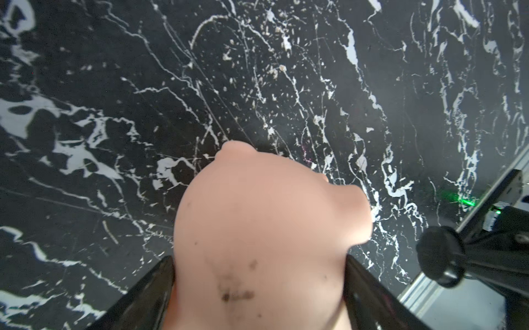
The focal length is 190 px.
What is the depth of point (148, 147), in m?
0.128
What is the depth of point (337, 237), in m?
0.077
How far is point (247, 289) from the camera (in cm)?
6.7
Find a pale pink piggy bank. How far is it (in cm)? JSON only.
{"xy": [269, 227], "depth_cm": 7.1}
